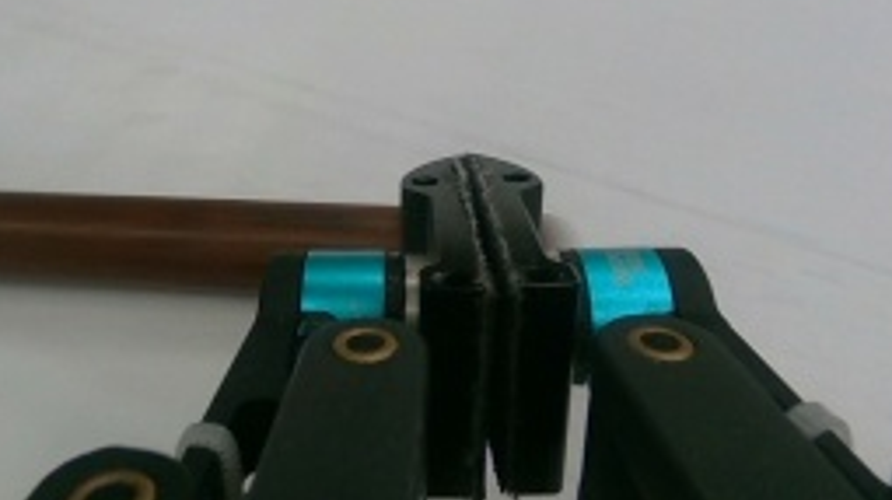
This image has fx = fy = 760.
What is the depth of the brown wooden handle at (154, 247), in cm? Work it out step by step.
Physical size ≈ 1.6 cm
Opposite edges: (153, 281), (156, 201)
Size in the image = √((156 − 153)² + (281 − 201)²) = 80 px
Depth = focal length × physical size / size in the image = 760 × 1.6 / 80 = 15.2 cm
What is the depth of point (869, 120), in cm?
17.0
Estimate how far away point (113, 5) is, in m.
0.20
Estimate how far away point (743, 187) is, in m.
0.16
